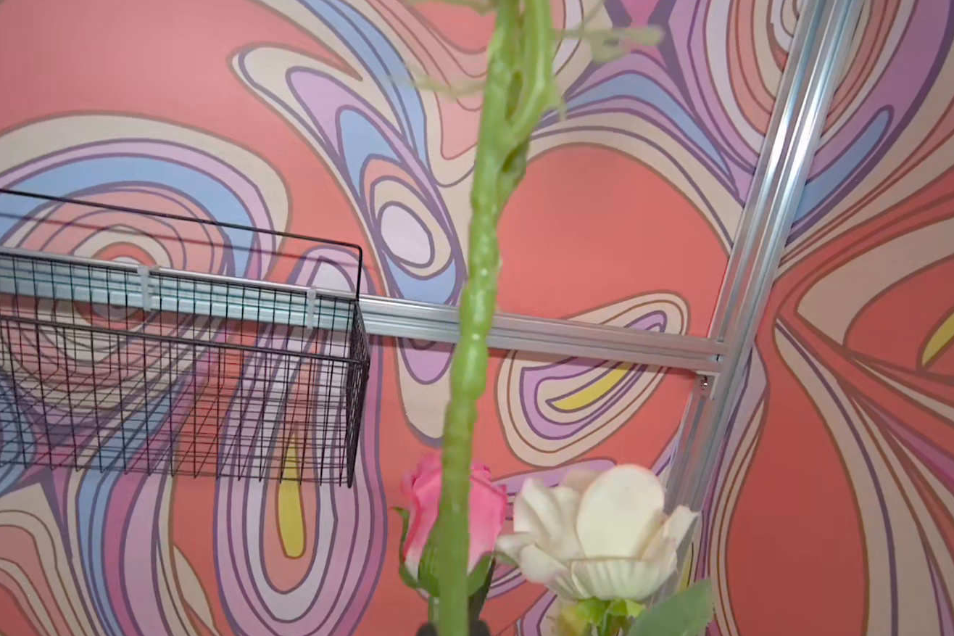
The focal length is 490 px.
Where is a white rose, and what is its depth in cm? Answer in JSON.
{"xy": [592, 541], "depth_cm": 20.0}
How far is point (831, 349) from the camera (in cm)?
45.0
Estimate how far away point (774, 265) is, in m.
0.52
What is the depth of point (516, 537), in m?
0.21
